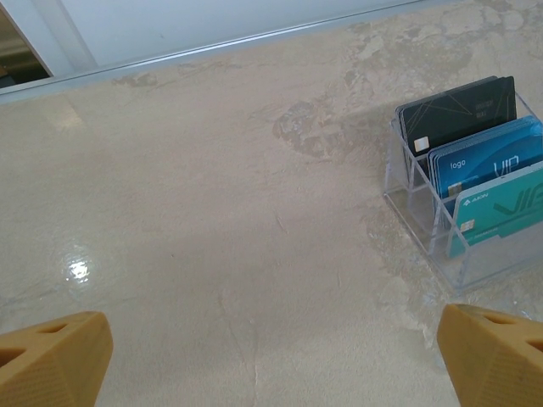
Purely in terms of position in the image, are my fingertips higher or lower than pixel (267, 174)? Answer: lower
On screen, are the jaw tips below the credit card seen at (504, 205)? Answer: yes
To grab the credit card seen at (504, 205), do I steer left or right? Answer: right
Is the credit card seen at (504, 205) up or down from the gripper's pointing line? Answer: down
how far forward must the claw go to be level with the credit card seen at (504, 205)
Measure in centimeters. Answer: 13.1 centimeters
